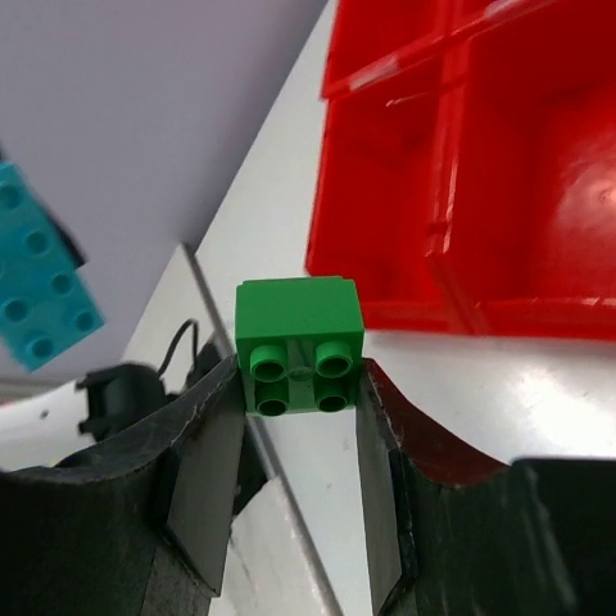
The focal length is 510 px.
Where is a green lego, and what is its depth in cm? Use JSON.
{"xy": [299, 326], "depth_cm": 12.8}
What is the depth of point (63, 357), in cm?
79.7
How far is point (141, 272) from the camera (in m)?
0.757
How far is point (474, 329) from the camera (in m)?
0.303
